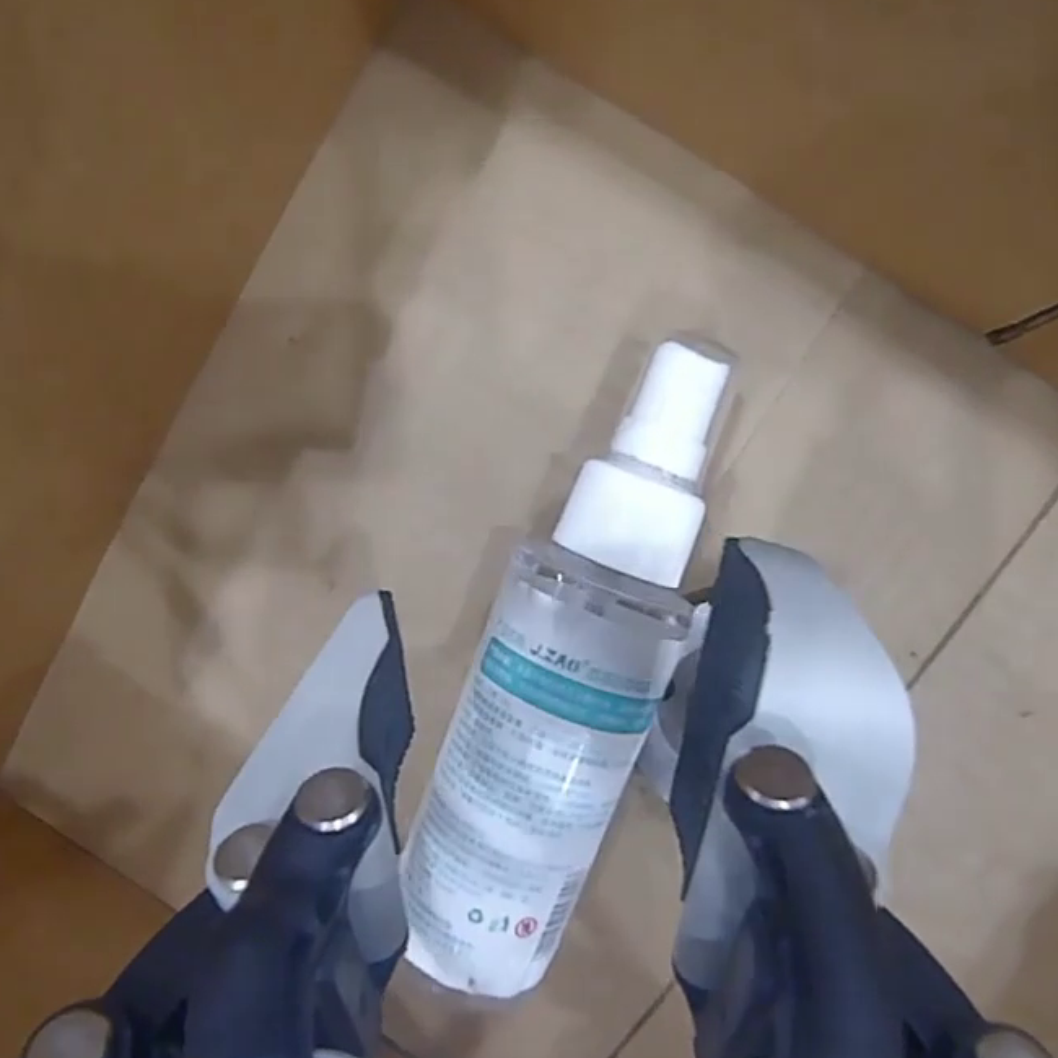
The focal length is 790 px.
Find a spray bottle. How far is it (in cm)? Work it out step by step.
Location: (586, 619)
Opposite edges: (448, 987), (696, 347)
Size in the image = √((696 − 448)² + (987 − 347)²) = 686 px
True size ≈ 13.2 cm
Distance = focal length × true size / size in the image = 790 × 13.2 / 686 = 15.2 cm
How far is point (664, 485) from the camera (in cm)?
14.4
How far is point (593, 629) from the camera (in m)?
0.14
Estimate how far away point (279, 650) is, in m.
0.19
